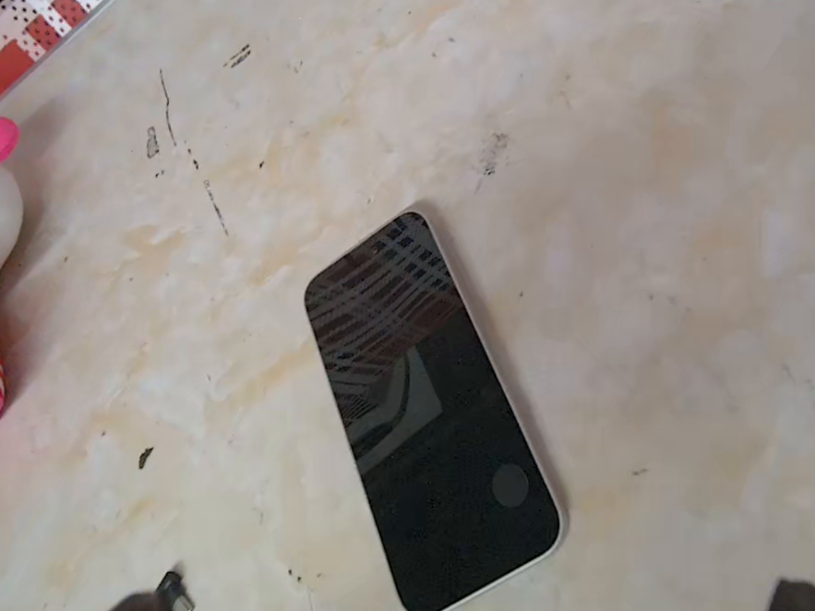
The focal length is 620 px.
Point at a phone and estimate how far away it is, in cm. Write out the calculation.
Location: (466, 512)
Edges: (343, 257), (494, 582)
Size in the image = √((494 - 343)² + (582 - 257)²) = 358 px
Real size ≈ 15.0 cm
Distance = focal length × real size / size in the image = 620 × 15.0 / 358 = 26.0 cm
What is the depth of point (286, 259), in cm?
32.2
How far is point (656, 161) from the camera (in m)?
0.257
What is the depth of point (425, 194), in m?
0.299
